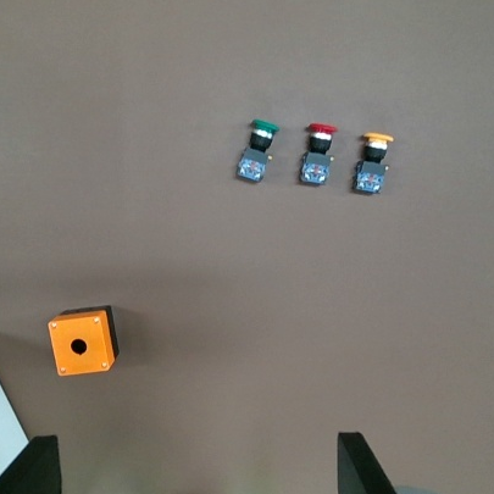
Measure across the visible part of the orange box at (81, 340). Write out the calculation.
Real size: about 8.4 cm
Endpoints: (52, 345), (115, 336)
Apparent size = sqrt((115 - 52)^2 + (345 - 336)^2) = 64 px
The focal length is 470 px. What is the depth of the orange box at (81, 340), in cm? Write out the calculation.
Depth = focal length * real size / apparent size = 470 * 8.4 / 64 = 61.7 cm
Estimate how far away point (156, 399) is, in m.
0.723
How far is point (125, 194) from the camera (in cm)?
66.8
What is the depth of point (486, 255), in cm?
68.3
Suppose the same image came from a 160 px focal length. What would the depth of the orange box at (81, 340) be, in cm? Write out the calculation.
Depth = focal length * real size / apparent size = 160 * 8.4 / 64 = 21.0 cm
